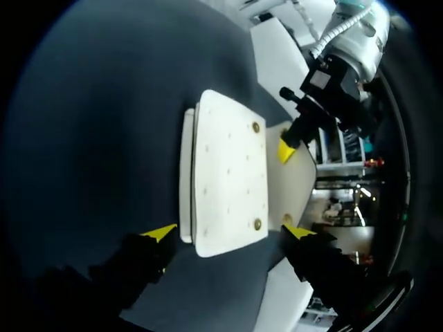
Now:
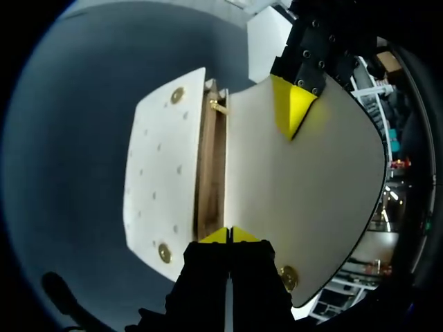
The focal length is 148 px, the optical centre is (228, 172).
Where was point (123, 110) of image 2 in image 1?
[156, 91]
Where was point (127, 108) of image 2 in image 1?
[161, 90]
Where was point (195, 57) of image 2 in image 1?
[218, 54]
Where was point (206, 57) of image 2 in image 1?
[226, 57]
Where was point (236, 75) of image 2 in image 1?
[249, 78]
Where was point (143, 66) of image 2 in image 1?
[174, 50]
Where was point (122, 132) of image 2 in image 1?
[156, 116]
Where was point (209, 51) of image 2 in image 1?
[228, 51]
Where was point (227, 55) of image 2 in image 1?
[241, 58]
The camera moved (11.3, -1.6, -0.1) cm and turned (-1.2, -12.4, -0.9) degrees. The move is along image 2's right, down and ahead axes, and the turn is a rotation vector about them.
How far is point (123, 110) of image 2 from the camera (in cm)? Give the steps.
Same point in image 1: (156, 91)
Lens distortion: too large to triangulate
Depth by eye ≈ 18.4 cm
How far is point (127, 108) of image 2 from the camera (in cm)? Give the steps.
Same point in image 1: (161, 90)
Lens distortion: too large to triangulate
Depth by eye ≈ 18.8 cm
